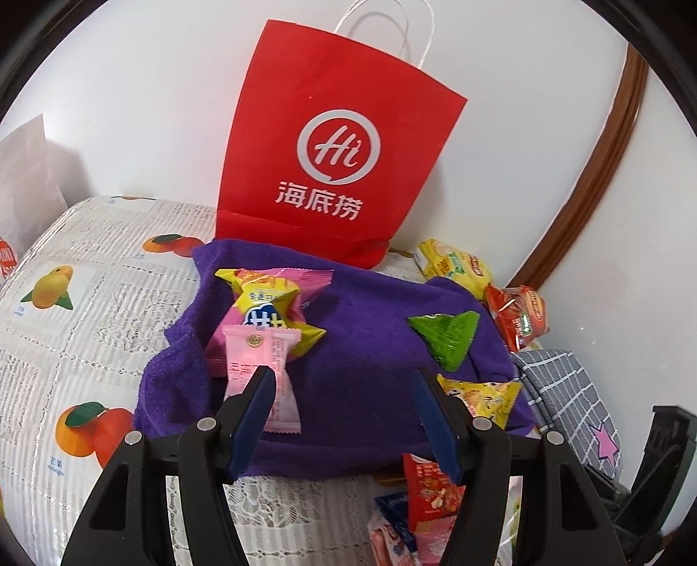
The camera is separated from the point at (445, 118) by 22.5cm.
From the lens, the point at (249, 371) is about 15.7cm away.
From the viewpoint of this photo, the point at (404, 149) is 24.9cm away.
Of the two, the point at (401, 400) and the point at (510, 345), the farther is the point at (510, 345).
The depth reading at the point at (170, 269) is 24.4cm.
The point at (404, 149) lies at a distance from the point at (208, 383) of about 28.2cm.
